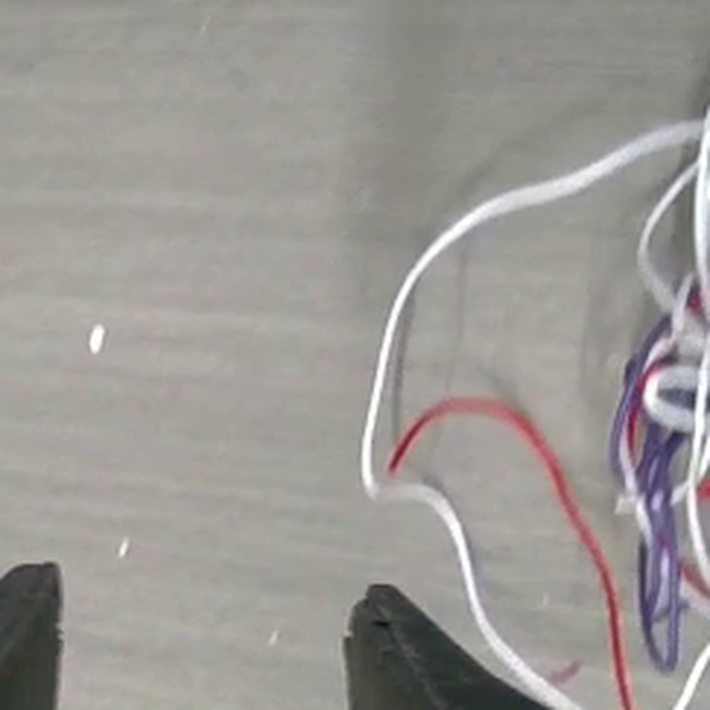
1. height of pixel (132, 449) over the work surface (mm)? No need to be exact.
Approximately 0 mm.
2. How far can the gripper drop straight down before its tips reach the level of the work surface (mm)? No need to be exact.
Approximately 143 mm.
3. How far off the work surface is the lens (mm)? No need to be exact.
Approximately 263 mm.
